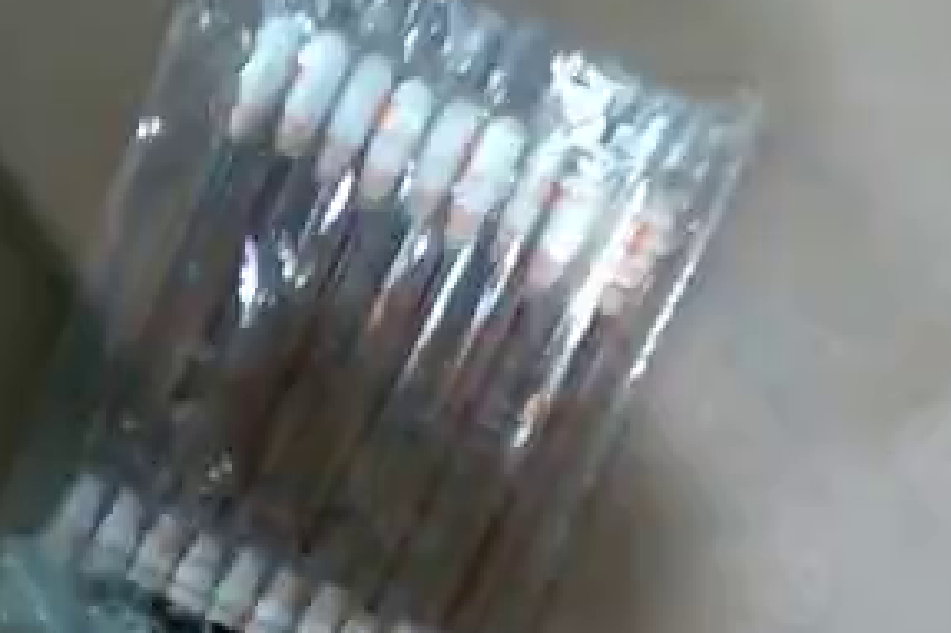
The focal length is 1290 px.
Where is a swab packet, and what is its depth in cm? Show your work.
Location: (366, 372)
Edge pixels: (88, 280), (581, 509)
Size in the image = sqrt((581 - 88)**2 + (509 - 280)**2) = 544 px
Physical size ~ 7.3 cm
Distance from the camera = focal length * physical size / size in the image = 1290 * 7.3 / 544 = 17.3 cm
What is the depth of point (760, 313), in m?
0.164
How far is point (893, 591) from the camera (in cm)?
17.1
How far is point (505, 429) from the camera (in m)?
0.171
